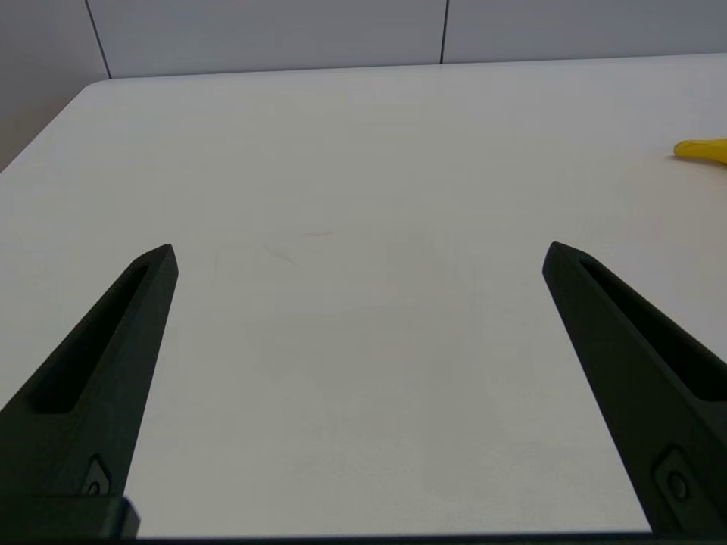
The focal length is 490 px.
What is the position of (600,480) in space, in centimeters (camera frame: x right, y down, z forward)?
(9.6, 8.5, 20.3)

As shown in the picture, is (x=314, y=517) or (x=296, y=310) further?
(x=296, y=310)

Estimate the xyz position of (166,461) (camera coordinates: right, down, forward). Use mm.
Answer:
(-86, 82, 205)

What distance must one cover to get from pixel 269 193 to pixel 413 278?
14.3 centimetres

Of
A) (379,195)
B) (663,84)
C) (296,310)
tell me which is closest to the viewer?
(296,310)

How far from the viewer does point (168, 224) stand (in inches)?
13.52

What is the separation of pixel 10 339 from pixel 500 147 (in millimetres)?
386

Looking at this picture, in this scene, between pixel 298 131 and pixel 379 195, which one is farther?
pixel 298 131

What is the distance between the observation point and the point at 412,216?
34.9 cm

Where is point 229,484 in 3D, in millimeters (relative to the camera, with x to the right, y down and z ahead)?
(-56, 89, 198)

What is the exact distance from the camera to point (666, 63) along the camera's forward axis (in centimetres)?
59.4

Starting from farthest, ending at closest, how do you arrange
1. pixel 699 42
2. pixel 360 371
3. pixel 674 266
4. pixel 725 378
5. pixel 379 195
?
1. pixel 699 42
2. pixel 379 195
3. pixel 674 266
4. pixel 360 371
5. pixel 725 378

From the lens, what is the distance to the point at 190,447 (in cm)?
21.1

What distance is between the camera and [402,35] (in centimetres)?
57.7

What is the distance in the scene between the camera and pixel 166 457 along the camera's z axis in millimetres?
207

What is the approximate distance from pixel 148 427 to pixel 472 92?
458 millimetres

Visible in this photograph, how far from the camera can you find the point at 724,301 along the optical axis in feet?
0.934

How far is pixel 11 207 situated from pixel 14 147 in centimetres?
35.3

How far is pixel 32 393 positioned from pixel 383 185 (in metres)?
0.331

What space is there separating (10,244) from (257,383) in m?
0.226

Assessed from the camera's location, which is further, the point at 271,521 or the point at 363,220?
the point at 363,220

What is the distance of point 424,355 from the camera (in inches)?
9.93

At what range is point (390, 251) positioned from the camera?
0.318 m
